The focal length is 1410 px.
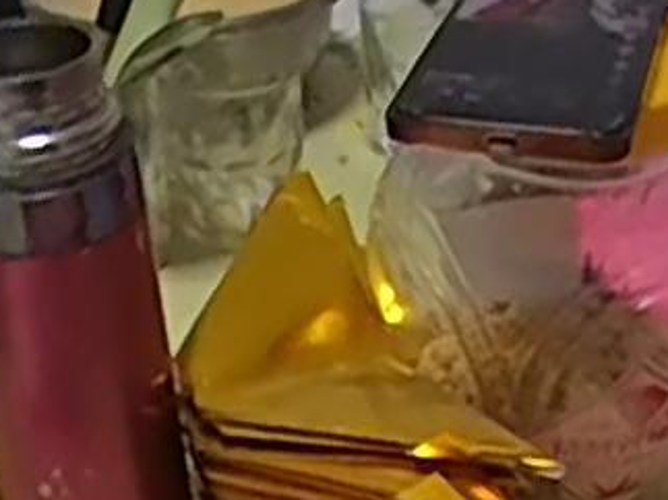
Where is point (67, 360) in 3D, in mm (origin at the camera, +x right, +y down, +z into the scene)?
(-86, 36, 471)

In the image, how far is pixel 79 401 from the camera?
1.571ft

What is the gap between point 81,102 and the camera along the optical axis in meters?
0.44

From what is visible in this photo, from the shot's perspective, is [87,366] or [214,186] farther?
[214,186]

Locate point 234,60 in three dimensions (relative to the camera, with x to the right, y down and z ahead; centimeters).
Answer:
(-5.5, -10.5, 78.9)

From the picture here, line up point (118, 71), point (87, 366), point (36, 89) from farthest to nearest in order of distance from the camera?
point (118, 71), point (87, 366), point (36, 89)

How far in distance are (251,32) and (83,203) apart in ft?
1.29

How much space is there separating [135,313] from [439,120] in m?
0.13

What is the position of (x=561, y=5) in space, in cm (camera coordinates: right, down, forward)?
(8.0, -8.7, 49.4)

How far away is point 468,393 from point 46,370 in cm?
14.3

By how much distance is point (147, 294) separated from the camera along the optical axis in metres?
0.48

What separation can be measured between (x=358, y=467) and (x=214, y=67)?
35.8 centimetres

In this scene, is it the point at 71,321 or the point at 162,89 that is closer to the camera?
the point at 71,321

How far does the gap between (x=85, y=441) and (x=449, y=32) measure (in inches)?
7.28

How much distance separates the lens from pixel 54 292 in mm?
458

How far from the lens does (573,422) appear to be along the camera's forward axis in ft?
1.60

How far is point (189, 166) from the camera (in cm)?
72.7

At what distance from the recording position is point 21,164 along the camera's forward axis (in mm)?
440

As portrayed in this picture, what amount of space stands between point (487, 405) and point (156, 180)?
30.1cm

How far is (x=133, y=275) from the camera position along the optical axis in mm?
475

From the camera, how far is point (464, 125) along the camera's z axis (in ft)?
1.38

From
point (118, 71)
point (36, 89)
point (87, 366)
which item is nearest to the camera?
point (36, 89)

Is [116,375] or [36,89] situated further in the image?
[116,375]
